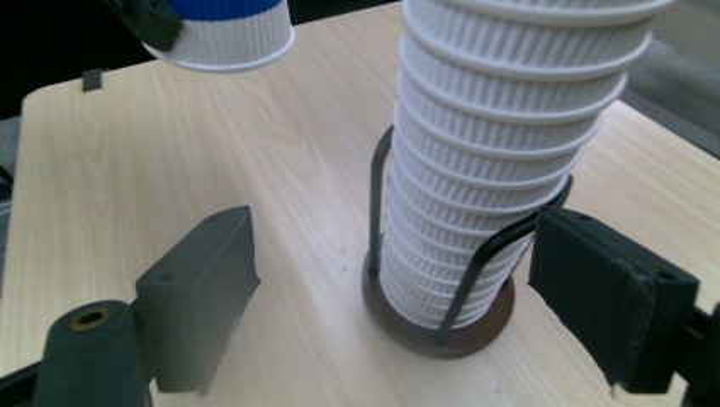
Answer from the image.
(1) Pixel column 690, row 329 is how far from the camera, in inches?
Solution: 2.5 in
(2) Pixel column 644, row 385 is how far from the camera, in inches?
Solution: 2.7 in
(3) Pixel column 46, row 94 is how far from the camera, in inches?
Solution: 16.8 in
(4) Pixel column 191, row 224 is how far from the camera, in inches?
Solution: 12.1 in
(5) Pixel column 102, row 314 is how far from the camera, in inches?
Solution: 2.5 in
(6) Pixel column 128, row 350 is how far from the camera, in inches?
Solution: 2.2 in
